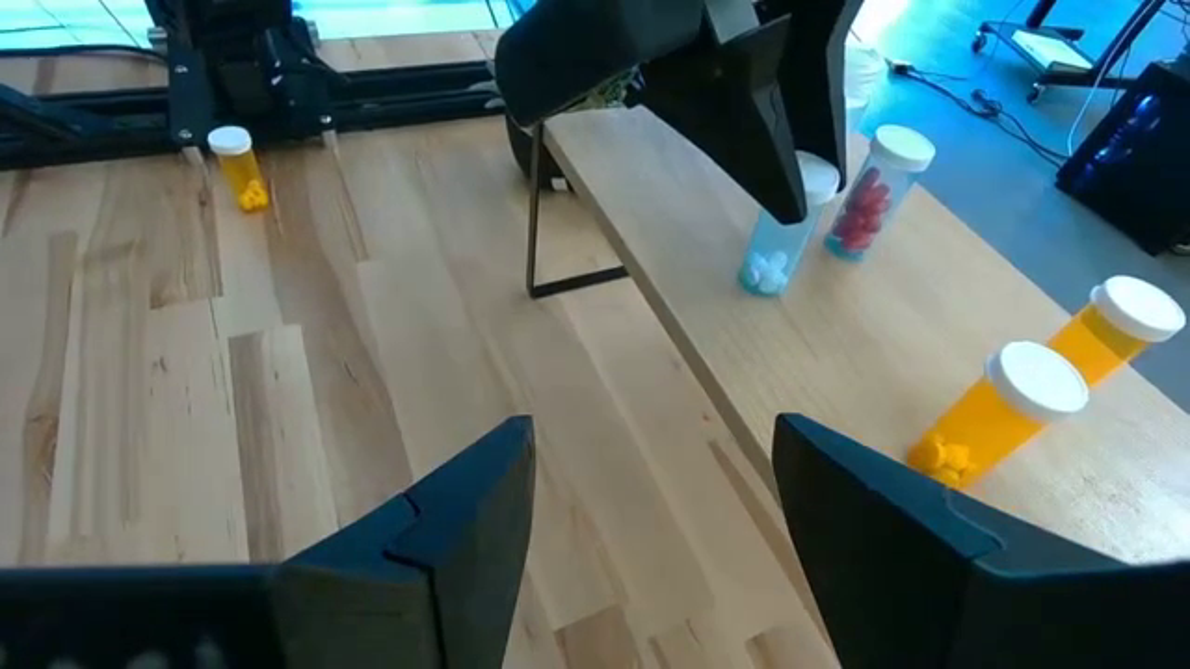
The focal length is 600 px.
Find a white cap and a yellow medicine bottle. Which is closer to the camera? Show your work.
White cap: pixel (1129, 300), depth ≈ 20.9 cm
Yellow medicine bottle: pixel (229, 140), depth ≈ 42.9 cm
Comparison: 20.9 < 42.9
Closer to the camera: white cap
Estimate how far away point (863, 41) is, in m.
2.995
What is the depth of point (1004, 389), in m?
0.179
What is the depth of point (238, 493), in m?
0.328
